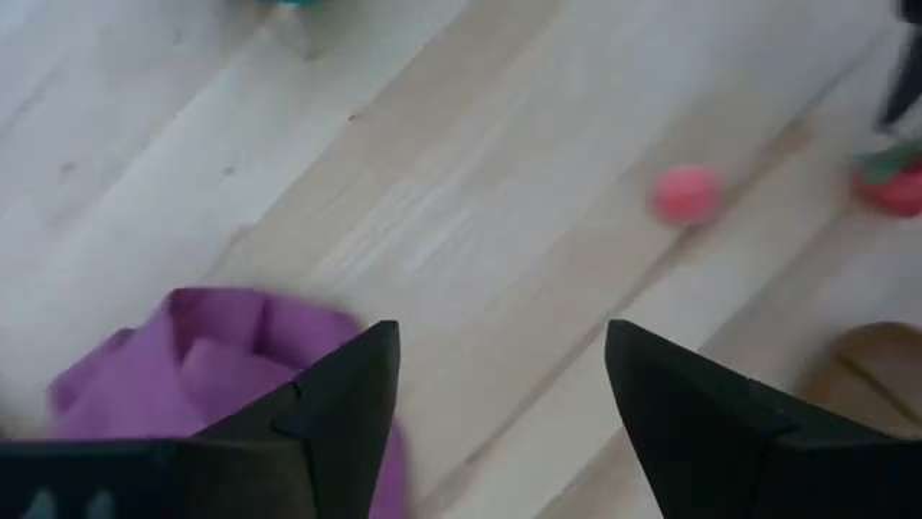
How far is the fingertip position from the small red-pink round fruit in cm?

17.0 centimeters

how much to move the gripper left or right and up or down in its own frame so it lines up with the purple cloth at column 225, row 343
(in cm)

left: 13.2 centimeters and down: 6.3 centimeters

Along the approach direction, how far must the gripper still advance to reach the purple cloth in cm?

11.1 centimeters

